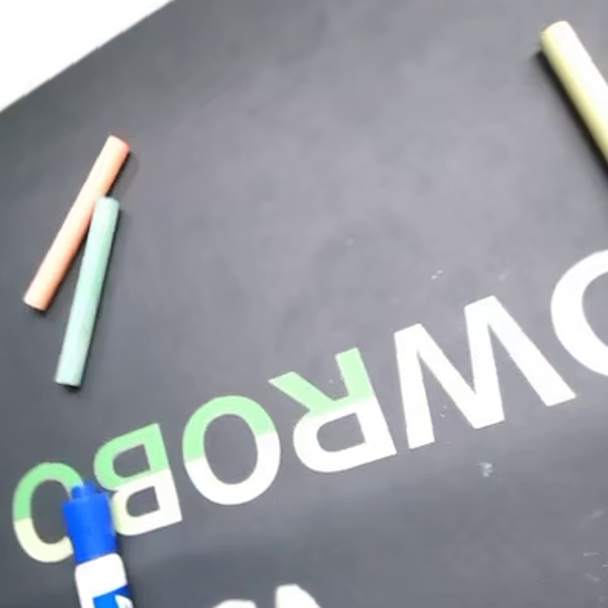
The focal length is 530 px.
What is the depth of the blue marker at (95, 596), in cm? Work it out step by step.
Actual size ≈ 1.8 cm
Edges: (78, 600), (127, 589)
Size in the image = √((127 − 78)² + (600 − 589)²) = 50 px
Distance from the camera = focal length × actual size ÷ size in the image = 530 × 1.8 ÷ 50 = 19.1 cm
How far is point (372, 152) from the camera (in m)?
0.196
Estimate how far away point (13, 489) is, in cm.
23.0
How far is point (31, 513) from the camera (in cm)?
22.5
